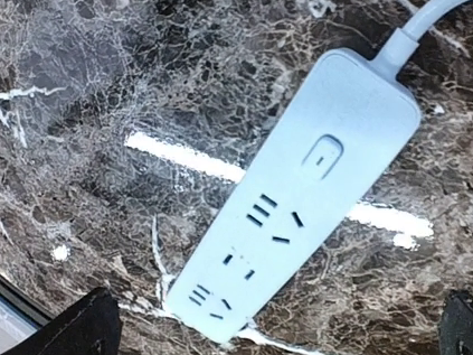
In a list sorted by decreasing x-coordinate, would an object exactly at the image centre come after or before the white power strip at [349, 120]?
after

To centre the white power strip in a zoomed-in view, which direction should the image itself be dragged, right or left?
left

